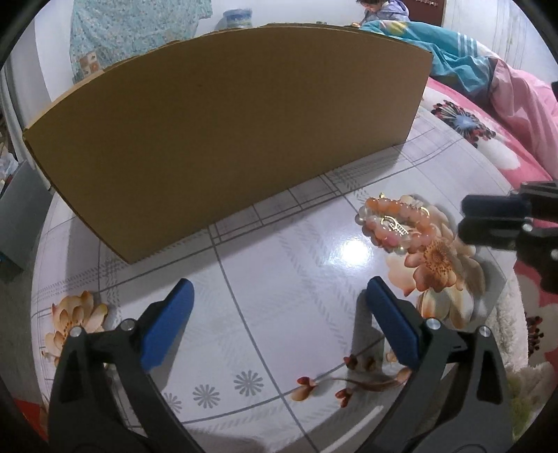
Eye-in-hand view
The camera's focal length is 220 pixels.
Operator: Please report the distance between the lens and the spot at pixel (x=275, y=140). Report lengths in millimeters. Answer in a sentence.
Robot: From where the picture was taken, the spot at pixel (x=275, y=140) is about 118 mm away.
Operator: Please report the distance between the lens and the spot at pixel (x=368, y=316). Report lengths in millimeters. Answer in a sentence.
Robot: From where the picture was taken, the spot at pixel (x=368, y=316) is about 103 mm away.
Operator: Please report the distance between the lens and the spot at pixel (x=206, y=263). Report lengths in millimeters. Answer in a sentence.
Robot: From where the picture was taken, the spot at pixel (x=206, y=263) is about 123 mm away.
